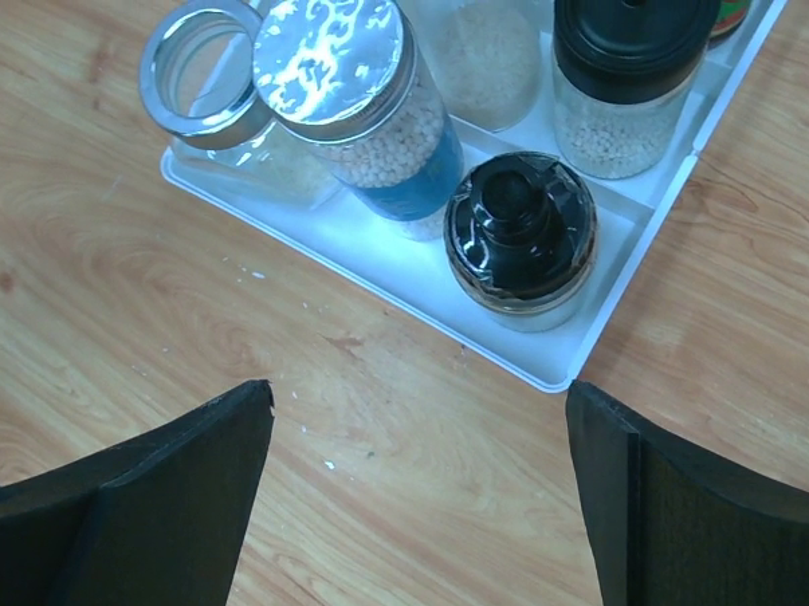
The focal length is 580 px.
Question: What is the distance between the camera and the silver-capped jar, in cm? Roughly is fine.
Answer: It's about 19 cm away.

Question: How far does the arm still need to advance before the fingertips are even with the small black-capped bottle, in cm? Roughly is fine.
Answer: 7 cm or so.

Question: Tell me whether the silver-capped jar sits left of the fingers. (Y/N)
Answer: Y

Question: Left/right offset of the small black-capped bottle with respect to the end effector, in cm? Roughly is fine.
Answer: About 3 cm right.

